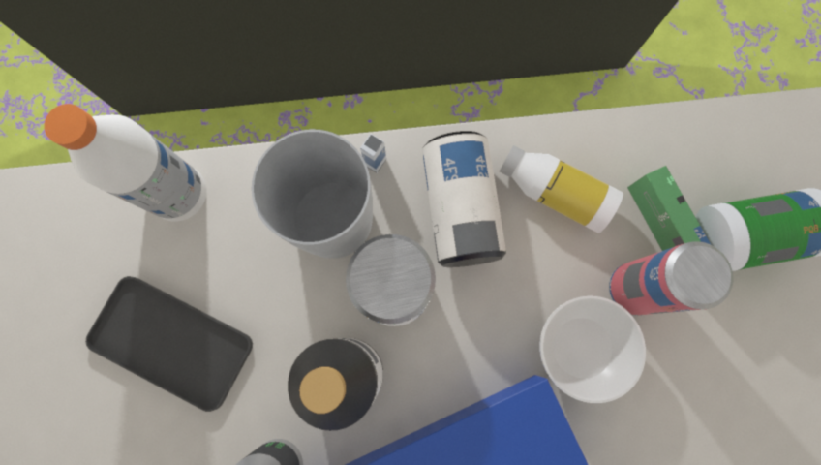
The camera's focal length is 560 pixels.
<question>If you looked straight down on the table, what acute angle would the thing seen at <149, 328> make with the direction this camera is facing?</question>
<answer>Approximately 64 degrees.</answer>
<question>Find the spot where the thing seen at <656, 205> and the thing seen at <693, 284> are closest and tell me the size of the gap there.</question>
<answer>Approximately 18 mm.</answer>
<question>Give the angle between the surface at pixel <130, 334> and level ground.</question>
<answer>Approximately 0 degrees.</answer>
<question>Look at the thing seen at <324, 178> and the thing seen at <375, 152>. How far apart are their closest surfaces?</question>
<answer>Approximately 21 mm.</answer>
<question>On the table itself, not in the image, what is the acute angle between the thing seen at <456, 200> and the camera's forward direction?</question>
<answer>Approximately 8 degrees.</answer>
